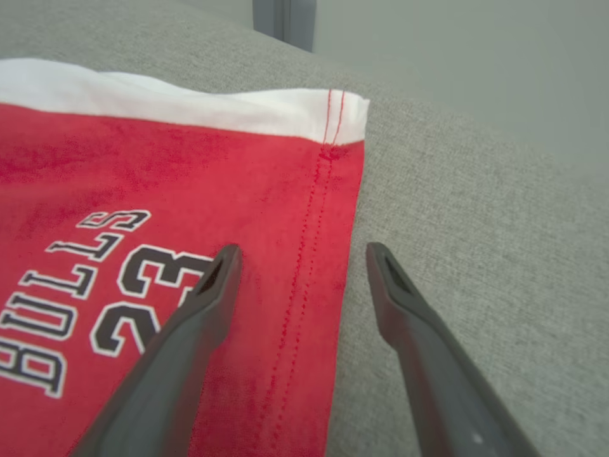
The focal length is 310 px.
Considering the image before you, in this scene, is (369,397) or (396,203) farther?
(396,203)

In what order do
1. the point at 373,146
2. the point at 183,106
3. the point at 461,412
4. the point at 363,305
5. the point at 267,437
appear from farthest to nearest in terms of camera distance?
the point at 373,146 > the point at 183,106 > the point at 363,305 > the point at 267,437 > the point at 461,412

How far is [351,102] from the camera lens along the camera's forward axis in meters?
0.147

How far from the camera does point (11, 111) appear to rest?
140 millimetres

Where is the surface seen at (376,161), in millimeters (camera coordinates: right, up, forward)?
(38, 35, 166)

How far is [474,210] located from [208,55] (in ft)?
0.582

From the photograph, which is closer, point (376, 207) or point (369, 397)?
point (369, 397)

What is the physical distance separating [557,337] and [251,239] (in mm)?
138

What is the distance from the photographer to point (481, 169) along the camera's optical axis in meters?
0.173

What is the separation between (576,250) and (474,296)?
0.230 feet

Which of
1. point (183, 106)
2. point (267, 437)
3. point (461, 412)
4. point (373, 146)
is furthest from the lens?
point (373, 146)

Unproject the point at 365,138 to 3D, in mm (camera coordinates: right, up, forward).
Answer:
(33, 48, 171)

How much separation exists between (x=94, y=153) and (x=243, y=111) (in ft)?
0.234

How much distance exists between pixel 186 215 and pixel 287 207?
4.2 cm

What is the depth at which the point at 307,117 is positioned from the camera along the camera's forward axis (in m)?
0.151

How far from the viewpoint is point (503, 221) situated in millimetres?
162

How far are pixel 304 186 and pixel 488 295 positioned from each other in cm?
9.5

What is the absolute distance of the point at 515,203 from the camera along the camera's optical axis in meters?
0.167

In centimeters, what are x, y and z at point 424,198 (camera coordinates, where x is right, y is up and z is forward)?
(6.1, 1.5, 16.1)

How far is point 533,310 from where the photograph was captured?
142 millimetres

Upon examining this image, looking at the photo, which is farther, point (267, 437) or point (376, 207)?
point (376, 207)

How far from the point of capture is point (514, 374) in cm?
12.6

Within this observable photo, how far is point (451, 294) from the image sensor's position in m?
0.138
